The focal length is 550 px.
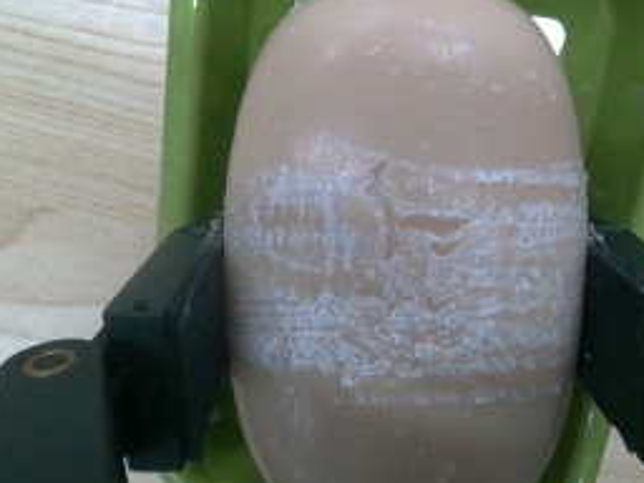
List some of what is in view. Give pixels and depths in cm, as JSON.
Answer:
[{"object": "green dish", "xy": [210, 11], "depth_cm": 9.4}, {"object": "soap bar", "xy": [403, 247], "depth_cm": 6.9}]

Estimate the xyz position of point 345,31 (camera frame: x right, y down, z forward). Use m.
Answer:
(0.003, -0.027, 0.071)

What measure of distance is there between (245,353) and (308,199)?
2.7 centimetres

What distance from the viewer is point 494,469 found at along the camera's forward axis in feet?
0.249

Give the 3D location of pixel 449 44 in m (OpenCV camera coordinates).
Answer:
(0.017, -0.026, 0.069)

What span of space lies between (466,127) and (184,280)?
0.041 meters

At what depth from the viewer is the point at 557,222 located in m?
0.071

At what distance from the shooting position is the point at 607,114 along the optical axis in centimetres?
11.5

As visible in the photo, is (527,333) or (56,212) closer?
(527,333)

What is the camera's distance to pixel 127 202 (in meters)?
0.140

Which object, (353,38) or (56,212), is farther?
(56,212)

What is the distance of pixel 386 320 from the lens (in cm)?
7.2

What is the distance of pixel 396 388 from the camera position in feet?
0.242

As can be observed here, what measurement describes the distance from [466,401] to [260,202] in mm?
39

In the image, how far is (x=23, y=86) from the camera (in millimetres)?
137

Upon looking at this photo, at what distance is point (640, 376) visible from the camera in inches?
2.71

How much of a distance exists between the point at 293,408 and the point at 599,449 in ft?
0.224
